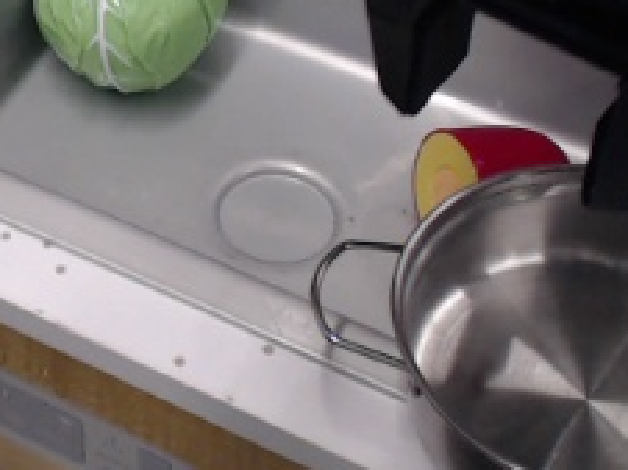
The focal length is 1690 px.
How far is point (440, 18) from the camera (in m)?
0.408
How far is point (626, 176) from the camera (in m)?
0.383
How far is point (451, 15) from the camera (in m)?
0.414
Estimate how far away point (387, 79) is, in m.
0.417
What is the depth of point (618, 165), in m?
0.382
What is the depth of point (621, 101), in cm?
36.8
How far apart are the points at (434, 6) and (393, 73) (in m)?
0.022
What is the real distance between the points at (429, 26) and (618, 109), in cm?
5.2
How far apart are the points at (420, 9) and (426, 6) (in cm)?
0.3
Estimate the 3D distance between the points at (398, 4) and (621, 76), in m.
0.054
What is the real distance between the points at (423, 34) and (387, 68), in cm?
1.5
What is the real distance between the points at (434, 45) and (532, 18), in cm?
3.5
